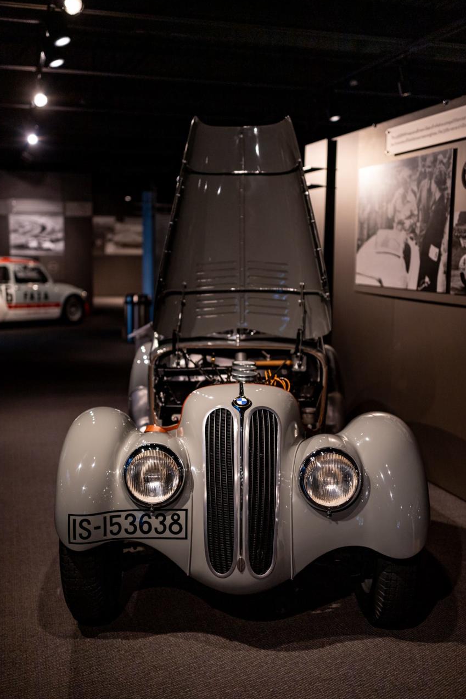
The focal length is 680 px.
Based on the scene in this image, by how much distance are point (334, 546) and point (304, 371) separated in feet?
5.09

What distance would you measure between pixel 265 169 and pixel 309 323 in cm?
107

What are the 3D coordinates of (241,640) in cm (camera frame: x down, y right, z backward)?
(131, 4, -306)

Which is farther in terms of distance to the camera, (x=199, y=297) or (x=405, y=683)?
(x=199, y=297)

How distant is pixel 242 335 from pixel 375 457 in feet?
6.02

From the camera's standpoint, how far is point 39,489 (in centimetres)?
506

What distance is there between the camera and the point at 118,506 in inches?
116

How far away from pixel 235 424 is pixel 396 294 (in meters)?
3.13

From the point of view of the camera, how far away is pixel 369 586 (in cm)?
327

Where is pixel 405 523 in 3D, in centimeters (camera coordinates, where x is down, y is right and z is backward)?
(75, 75, -293)

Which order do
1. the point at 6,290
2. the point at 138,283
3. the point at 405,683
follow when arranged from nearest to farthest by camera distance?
the point at 405,683 < the point at 6,290 < the point at 138,283

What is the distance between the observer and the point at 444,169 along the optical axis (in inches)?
197

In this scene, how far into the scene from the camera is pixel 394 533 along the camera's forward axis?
9.59ft

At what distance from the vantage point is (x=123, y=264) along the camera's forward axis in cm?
2514

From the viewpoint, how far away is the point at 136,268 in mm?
25188

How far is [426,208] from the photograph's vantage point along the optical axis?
5.25 meters

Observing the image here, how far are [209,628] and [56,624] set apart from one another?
73 centimetres

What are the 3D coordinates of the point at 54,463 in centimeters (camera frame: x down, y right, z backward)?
(96, -149, -567)

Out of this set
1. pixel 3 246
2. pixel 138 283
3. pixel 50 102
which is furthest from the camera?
pixel 138 283

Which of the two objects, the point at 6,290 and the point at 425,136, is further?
the point at 6,290

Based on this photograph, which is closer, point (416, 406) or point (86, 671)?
point (86, 671)

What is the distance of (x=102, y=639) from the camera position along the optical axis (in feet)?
10.1

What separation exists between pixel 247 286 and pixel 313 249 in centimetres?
51
